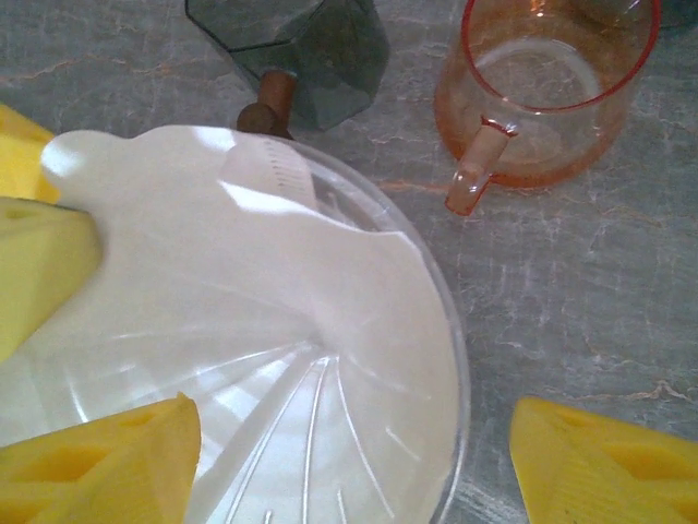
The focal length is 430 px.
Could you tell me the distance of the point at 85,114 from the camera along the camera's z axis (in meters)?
0.334

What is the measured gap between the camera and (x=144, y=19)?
326 mm

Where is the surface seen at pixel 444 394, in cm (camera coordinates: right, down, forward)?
(1.6, 2.4, 7.5)

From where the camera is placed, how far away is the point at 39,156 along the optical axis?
0.113m

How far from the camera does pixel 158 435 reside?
7.5 centimetres

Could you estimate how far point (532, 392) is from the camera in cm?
24.6

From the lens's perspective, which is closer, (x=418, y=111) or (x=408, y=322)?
(x=408, y=322)

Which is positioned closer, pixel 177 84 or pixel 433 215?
pixel 433 215

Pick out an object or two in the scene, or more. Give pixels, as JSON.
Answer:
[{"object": "white paper coffee filter", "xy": [252, 284]}]

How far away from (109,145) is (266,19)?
13.8 centimetres

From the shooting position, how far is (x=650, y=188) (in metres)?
0.237

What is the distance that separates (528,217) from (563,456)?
0.201 m

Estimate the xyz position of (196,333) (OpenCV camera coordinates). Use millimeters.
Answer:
(-44, 21, 119)

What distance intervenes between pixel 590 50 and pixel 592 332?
162 mm

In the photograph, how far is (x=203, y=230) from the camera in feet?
0.326

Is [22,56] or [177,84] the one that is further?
[22,56]

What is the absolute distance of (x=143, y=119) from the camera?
1.052 ft
